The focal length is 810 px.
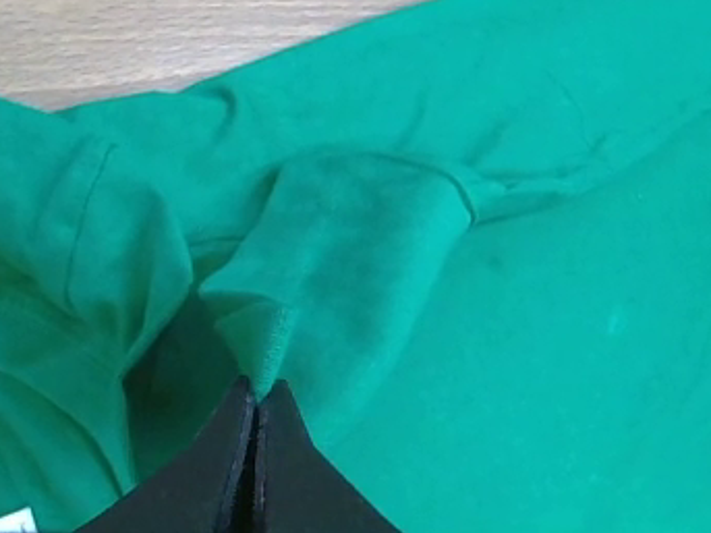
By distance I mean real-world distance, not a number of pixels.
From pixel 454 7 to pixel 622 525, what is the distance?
0.765 ft

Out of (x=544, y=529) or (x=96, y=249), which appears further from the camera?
(x=544, y=529)

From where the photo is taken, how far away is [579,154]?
36.0 cm

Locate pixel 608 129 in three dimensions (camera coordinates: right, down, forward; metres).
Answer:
(0.111, -0.060, 0.368)

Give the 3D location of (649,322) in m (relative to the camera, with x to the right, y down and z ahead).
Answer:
(0.132, 0.026, 0.377)

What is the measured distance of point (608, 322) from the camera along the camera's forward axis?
1.197 feet

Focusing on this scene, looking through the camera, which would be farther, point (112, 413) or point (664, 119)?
point (664, 119)

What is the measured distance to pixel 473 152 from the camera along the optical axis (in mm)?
332

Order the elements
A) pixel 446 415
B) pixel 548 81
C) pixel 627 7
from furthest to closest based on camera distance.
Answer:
pixel 627 7 > pixel 548 81 > pixel 446 415

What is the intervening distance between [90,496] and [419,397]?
13.0 centimetres

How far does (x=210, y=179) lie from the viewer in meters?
0.27

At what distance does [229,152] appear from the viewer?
0.28m

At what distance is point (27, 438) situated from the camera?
0.24 meters

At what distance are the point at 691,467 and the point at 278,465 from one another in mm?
335

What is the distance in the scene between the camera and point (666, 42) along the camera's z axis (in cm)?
38.7

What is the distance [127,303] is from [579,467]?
0.21 metres

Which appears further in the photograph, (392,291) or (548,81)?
(548,81)

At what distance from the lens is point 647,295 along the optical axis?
1.237ft

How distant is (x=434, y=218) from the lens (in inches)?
11.23

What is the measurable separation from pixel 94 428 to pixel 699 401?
0.28 meters

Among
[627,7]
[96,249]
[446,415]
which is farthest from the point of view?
[627,7]

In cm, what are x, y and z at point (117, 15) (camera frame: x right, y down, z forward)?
(-8.1, -8.5, 27.4)

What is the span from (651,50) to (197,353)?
0.26 meters
